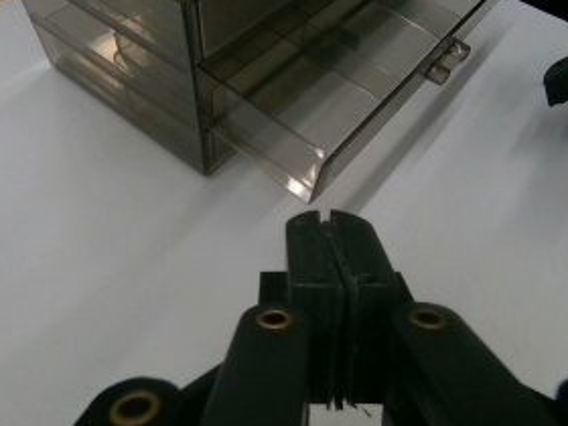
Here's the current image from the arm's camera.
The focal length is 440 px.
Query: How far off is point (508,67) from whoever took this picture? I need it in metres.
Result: about 0.315 m
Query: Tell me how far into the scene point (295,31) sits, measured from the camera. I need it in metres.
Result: about 0.234 m
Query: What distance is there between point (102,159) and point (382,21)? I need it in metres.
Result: about 0.221 m
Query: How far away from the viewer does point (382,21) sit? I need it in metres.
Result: about 0.325 m
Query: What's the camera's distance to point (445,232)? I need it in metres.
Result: about 0.237 m
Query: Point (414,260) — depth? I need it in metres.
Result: about 0.226 m
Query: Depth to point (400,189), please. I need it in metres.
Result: about 0.250 m
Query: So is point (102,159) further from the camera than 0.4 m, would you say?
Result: no
